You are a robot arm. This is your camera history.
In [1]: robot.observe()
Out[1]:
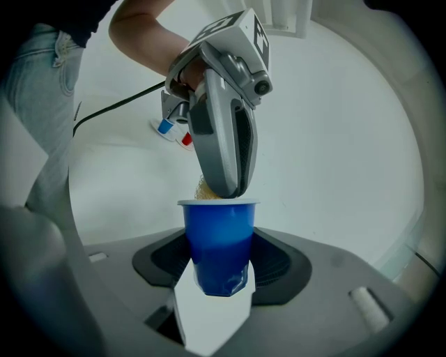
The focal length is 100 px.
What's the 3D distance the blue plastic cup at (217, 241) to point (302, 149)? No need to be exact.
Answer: 60 cm
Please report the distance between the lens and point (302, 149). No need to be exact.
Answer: 46 cm
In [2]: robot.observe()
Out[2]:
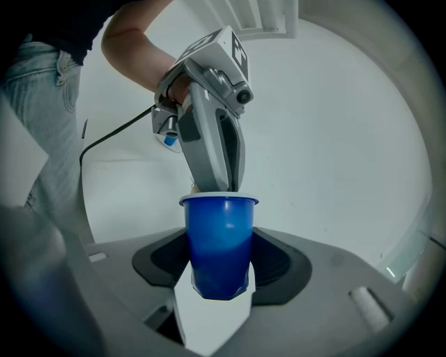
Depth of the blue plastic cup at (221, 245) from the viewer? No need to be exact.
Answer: 7 cm
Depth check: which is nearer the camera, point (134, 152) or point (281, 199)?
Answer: point (134, 152)
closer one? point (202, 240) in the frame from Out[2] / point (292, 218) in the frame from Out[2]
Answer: point (202, 240) in the frame from Out[2]
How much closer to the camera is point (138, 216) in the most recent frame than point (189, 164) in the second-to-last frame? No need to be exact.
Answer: 30 cm
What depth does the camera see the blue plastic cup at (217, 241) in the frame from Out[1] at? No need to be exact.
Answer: 6 cm
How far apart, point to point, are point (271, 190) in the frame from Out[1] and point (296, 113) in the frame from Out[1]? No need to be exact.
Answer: 45 cm
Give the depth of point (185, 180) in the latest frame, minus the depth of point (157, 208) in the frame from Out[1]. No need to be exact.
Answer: 18 cm
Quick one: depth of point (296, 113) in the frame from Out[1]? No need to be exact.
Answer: 44 cm
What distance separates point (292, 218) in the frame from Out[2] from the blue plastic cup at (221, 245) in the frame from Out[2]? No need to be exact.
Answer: 62 cm
